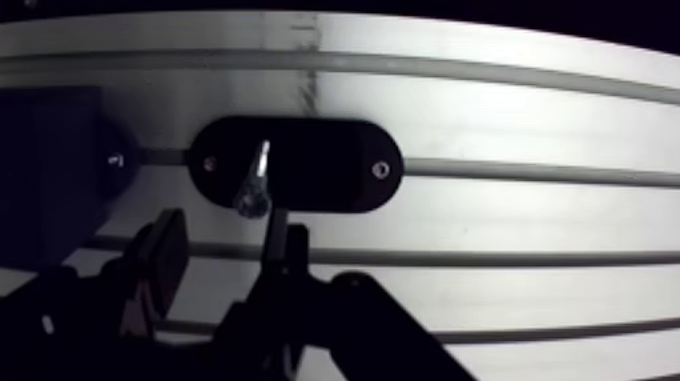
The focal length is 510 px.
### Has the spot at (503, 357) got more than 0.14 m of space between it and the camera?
yes

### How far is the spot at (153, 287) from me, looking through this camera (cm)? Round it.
About 14 cm.

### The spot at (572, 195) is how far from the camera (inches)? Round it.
It's roughly 10 in from the lens.

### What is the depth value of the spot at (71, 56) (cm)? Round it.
Depth: 24 cm.

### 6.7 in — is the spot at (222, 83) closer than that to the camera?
no

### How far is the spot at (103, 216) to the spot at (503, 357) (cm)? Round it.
About 25 cm, straight-line.

